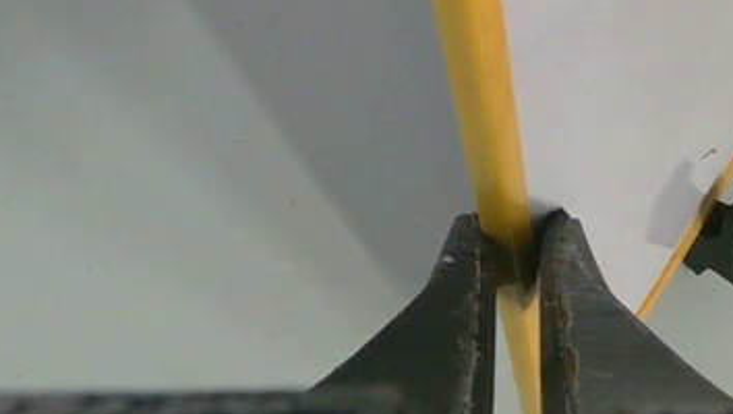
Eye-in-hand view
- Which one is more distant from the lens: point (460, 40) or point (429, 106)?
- point (429, 106)
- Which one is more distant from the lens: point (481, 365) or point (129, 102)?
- point (129, 102)
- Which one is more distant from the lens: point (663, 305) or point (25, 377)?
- point (663, 305)
